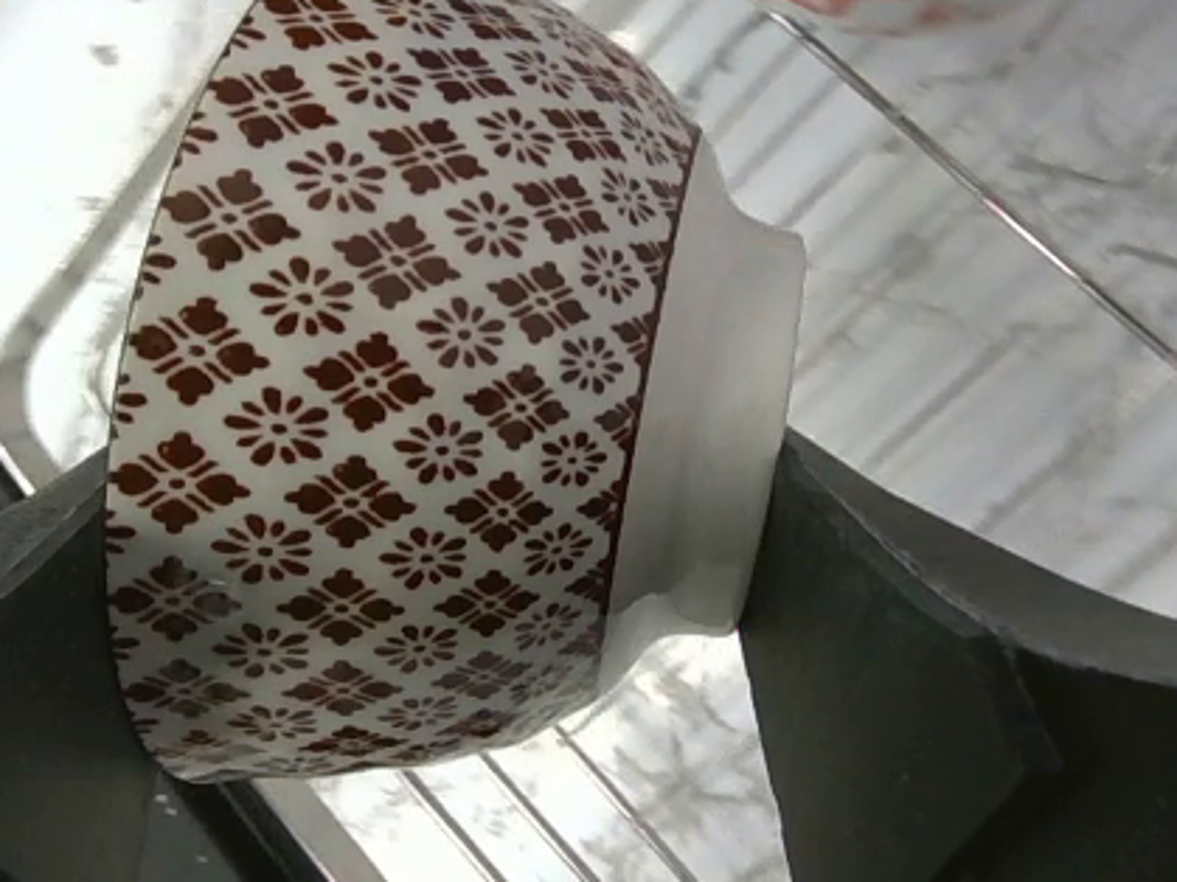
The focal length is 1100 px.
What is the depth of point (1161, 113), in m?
0.282
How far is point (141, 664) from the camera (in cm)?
10.6
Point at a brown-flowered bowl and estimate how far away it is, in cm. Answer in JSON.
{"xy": [462, 349], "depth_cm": 9.8}
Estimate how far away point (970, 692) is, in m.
0.075
